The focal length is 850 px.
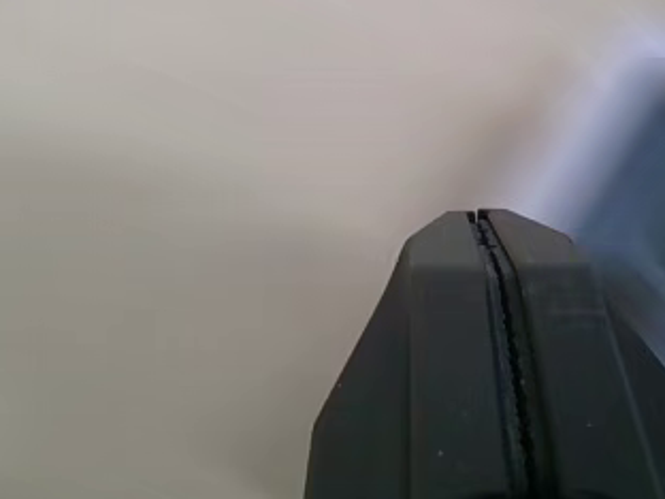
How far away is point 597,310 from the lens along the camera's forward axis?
6.8 cm

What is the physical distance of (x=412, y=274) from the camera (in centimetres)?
7.5

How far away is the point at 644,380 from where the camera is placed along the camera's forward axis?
0.07 m

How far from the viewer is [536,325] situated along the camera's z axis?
0.07 metres

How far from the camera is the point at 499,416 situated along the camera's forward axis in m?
0.06

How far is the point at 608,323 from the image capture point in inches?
2.67

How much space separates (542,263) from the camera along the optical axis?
0.07m

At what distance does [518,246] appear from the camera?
0.08 metres

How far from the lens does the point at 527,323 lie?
2.68 inches
